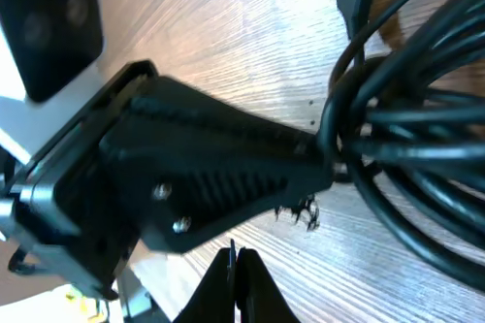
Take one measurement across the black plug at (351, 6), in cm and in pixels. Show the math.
Real size ≈ 1.7 cm
Opposite edges: (338, 6), (370, 6)
Size in pixels = 370 - 338 = 32 px
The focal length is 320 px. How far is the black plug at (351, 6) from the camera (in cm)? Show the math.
Depth = focal length * real size / size in pixels = 320 * 1.7 / 32 = 17.0 cm
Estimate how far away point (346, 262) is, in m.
0.218
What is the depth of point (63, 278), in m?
0.117
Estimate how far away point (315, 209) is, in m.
0.235
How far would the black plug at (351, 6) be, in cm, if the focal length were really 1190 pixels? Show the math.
Depth = focal length * real size / size in pixels = 1190 * 1.7 / 32 = 63.2 cm
